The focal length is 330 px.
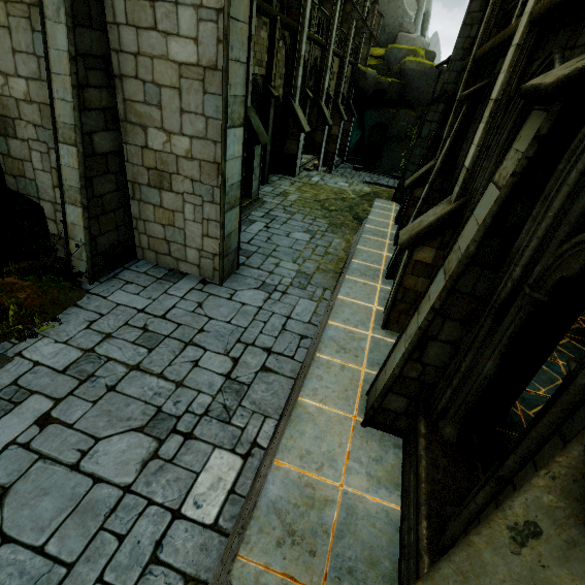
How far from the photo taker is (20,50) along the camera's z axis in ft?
21.1

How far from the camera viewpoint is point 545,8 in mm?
3817

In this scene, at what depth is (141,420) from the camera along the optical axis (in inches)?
197

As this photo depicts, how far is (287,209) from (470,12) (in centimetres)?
949

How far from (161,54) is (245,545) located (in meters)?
7.93

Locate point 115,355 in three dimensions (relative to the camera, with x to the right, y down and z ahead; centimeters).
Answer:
(-318, 113, 600)

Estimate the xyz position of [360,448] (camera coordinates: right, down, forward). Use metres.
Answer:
(0.99, 2.25, 4.76)

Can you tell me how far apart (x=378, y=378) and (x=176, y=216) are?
5828 mm

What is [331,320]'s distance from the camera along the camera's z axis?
23.8ft

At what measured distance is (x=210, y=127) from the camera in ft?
21.7

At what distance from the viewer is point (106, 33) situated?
248 inches

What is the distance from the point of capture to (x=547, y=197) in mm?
2823

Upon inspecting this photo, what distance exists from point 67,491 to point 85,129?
6.19m

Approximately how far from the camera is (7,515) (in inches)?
150

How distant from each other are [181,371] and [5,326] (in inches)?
130

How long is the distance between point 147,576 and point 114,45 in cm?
849

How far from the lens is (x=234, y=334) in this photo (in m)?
6.88

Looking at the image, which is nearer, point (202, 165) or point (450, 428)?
point (450, 428)

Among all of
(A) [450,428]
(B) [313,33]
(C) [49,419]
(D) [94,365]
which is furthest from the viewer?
(B) [313,33]

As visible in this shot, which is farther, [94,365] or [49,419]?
[94,365]

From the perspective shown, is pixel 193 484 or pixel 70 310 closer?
pixel 193 484

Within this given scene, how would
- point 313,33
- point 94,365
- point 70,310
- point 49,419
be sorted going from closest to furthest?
point 49,419, point 94,365, point 70,310, point 313,33

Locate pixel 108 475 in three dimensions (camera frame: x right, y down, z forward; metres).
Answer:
(-2.37, 2.36, 4.33)
